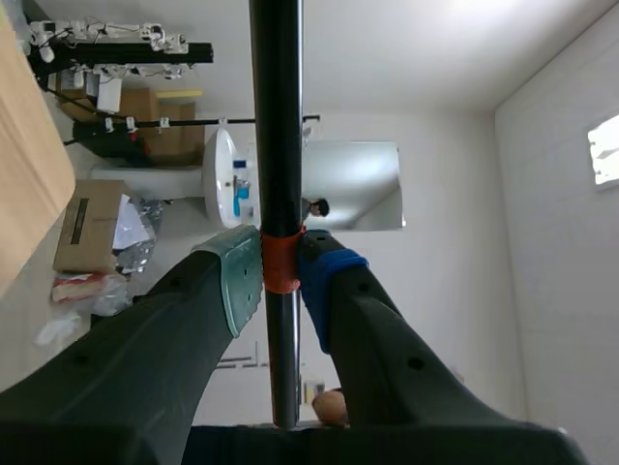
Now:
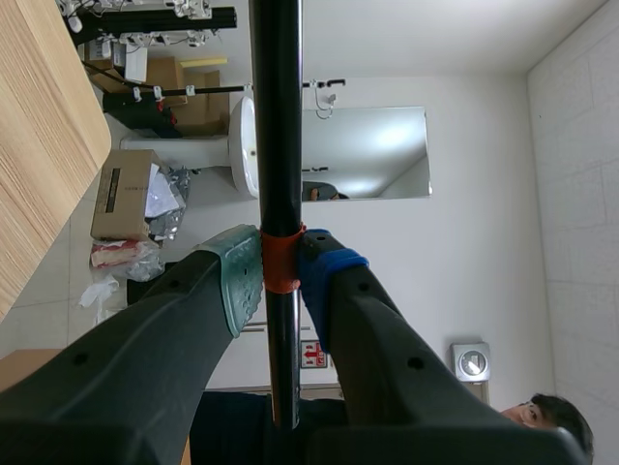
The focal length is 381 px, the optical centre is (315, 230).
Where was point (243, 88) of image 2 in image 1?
[218, 121]
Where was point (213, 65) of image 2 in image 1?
[189, 97]
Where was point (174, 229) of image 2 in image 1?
[144, 261]
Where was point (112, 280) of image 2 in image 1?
[75, 316]
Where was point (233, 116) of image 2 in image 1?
[208, 148]
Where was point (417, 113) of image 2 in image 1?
[389, 148]
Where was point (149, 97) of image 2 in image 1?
[121, 128]
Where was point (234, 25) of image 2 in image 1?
[210, 60]
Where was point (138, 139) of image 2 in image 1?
[109, 169]
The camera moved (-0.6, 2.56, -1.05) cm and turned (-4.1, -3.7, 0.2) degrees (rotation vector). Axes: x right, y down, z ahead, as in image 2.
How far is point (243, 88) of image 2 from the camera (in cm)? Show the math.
Match in image 1: (218, 121)
Lens distortion: small
Corrected for the turn = (218, 121) rotated by (4.1, 3.7, -0.2) degrees = (241, 93)
Parallax in y = 93 - 88 = 5 px, too small to triangulate
Estimated depth: about 158.7 cm
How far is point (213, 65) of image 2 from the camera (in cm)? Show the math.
Match in image 1: (189, 97)
Lens distortion: small
Corrected for the turn = (189, 97) rotated by (4.1, 3.7, -0.2) degrees = (212, 69)
Parallax in y = 69 - 65 = 4 px, too small to triangulate
Estimated depth: about 212.6 cm
